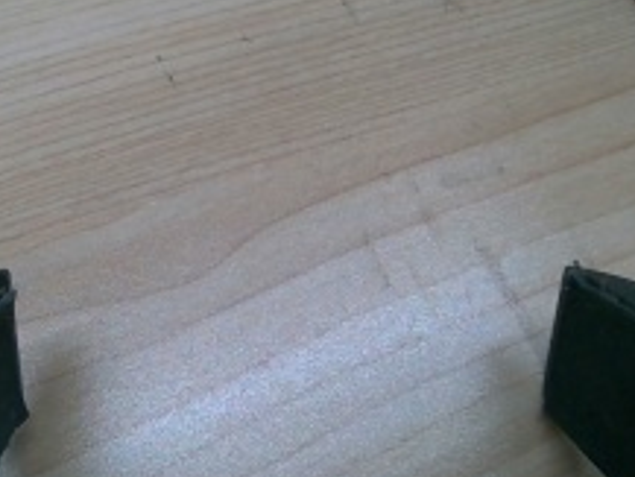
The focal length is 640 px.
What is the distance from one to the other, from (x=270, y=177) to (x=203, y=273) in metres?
0.024

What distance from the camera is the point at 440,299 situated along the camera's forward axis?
0.117 meters

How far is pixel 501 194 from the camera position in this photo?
128 millimetres

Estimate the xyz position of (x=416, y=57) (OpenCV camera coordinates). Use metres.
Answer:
(0.020, -0.038, 0.142)

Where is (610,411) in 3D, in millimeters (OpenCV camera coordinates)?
(35, 21, 84)

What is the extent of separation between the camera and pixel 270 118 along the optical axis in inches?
5.18

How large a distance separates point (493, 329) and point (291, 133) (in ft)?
0.175

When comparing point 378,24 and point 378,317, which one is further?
point 378,24

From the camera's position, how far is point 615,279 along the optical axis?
0.280ft

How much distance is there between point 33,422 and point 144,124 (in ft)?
0.206

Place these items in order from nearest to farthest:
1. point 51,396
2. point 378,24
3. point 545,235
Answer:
1. point 51,396
2. point 545,235
3. point 378,24

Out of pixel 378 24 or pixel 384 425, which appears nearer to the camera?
pixel 384 425

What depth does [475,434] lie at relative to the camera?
10.6 cm

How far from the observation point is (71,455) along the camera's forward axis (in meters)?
0.098

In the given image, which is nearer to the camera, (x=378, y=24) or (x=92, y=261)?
(x=92, y=261)

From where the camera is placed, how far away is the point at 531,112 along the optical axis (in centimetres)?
13.7

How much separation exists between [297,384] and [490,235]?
0.046 m

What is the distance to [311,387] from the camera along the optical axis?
0.352ft

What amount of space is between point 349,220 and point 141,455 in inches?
2.22

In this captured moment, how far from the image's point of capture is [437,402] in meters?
0.108

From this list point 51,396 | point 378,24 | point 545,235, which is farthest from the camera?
point 378,24

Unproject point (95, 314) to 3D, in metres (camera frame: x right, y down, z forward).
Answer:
(-0.040, 0.014, 0.109)

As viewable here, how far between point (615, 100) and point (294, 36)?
0.067 m
